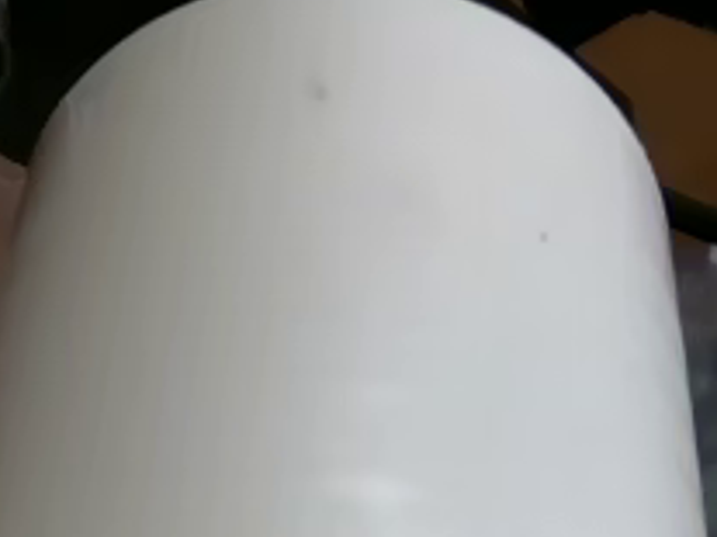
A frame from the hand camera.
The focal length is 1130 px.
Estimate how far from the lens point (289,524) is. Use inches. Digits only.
2.9
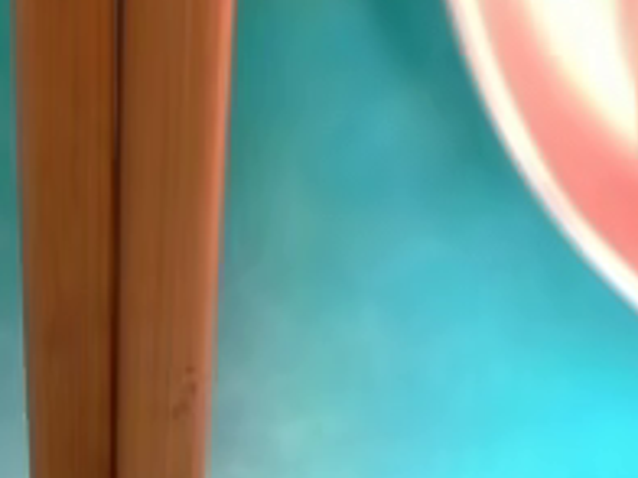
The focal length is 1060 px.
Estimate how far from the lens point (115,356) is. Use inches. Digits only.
3.2
